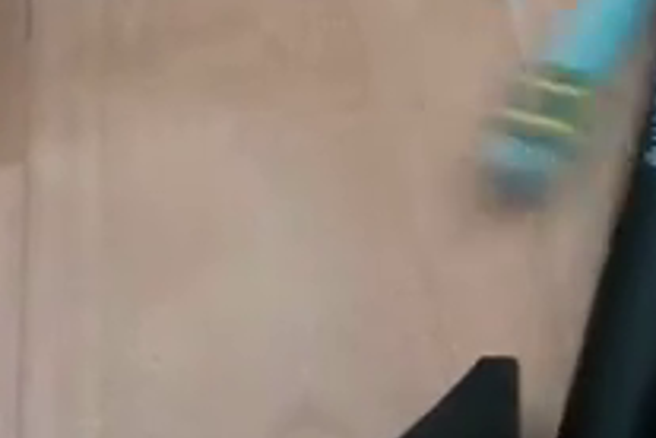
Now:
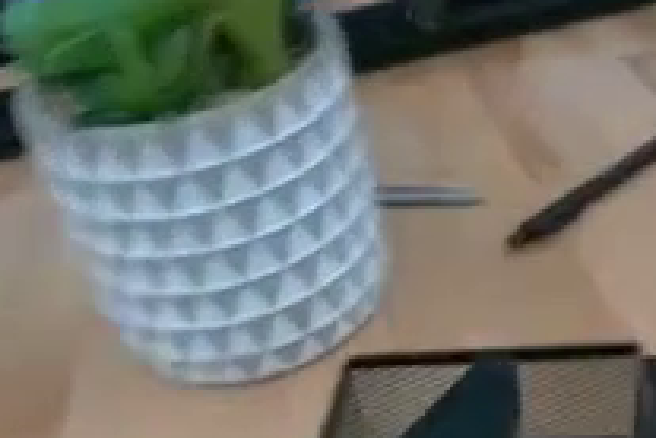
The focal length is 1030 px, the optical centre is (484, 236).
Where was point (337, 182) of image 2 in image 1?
out of view
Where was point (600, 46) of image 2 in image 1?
out of view
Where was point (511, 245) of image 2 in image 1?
out of view
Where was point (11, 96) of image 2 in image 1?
out of view
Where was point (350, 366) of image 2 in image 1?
out of view
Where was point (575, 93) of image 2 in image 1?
out of view
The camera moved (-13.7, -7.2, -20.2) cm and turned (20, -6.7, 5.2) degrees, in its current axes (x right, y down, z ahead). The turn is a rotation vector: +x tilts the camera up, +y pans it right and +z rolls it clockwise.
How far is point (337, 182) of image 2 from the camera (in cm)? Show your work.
Same point in image 1: out of view, so can't triangulate
Depth: about 41.8 cm
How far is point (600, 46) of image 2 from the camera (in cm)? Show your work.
Same point in image 1: out of view, so can't triangulate
Depth: about 66.7 cm
